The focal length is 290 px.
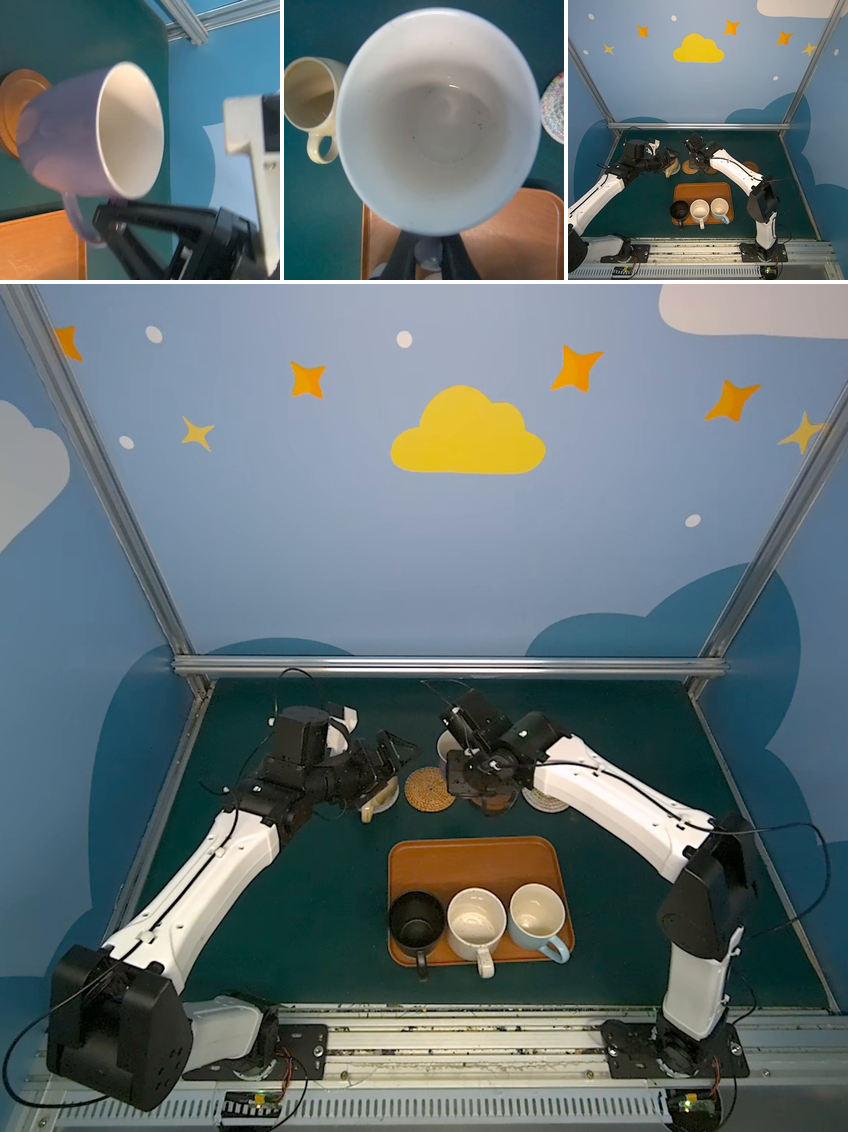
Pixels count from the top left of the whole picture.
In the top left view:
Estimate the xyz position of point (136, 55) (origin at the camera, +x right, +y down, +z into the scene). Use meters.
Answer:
(-0.012, -0.166, 0.630)

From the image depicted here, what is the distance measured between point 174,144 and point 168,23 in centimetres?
30.0

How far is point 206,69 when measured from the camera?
2.546 ft

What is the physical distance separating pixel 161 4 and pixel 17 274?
0.610m

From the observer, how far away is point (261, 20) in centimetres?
73.3

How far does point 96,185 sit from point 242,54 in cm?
66.2

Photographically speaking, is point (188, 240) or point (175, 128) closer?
point (188, 240)

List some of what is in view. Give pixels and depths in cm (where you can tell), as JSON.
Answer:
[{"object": "brown wooden coaster", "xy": [12, 107]}, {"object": "lavender cup", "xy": [67, 133], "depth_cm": 18.0}]

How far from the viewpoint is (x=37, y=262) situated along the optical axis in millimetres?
357

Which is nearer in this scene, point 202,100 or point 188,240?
point 188,240

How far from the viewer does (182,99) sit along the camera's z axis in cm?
79.2

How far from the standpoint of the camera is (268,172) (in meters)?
0.162

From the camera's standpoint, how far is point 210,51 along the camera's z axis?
0.775m

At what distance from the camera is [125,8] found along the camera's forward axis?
59.8 cm

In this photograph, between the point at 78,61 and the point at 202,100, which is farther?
the point at 202,100

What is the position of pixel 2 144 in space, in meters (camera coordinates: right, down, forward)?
(-0.157, 0.005, 0.319)

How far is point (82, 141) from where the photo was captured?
0.173 m

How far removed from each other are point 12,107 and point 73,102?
0.183 m
